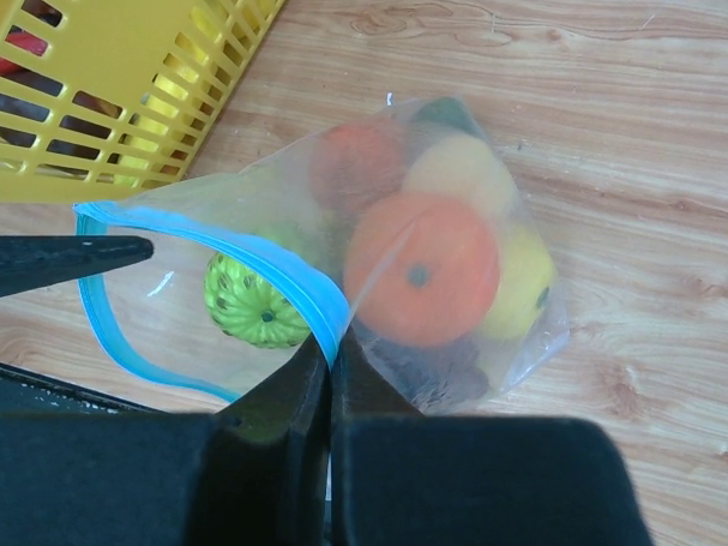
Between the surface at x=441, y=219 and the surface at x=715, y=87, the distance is 22.0 centimeters.
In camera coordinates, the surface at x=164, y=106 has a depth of 32.3 centimeters.
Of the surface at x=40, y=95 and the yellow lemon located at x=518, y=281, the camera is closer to the surface at x=40, y=95.
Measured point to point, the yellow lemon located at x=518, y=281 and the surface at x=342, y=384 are 28.7 centimeters apart.
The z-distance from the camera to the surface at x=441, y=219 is 35.3 centimeters.
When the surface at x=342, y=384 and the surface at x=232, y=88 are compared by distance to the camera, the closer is the surface at x=342, y=384.
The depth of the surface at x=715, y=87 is 34.3 centimeters.
